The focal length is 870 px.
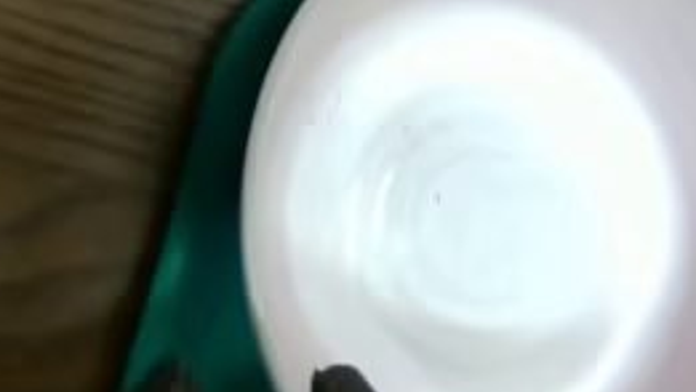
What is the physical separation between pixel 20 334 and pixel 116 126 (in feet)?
0.15

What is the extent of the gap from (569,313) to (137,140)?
0.10 m

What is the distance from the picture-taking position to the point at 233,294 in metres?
0.18

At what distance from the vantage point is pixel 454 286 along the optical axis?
181mm

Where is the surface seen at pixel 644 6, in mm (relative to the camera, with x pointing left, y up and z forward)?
(-58, 38, 175)

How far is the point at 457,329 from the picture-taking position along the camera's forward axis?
0.592 ft

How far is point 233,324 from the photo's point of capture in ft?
0.59

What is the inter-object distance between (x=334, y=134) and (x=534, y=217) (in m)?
0.05

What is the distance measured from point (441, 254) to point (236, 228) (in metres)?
0.04

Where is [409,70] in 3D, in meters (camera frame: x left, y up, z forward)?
(-0.012, 0.025, 0.176)

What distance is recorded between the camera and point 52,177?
0.17 meters

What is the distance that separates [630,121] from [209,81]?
0.09m

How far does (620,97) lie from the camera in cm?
18.5

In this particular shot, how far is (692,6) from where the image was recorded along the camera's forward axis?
0.17 meters

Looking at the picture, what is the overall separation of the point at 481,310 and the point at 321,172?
0.144 feet

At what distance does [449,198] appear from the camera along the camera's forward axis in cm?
18.0

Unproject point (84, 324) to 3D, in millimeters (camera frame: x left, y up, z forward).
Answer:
(54, -26, 175)

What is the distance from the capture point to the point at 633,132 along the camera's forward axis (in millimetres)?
187
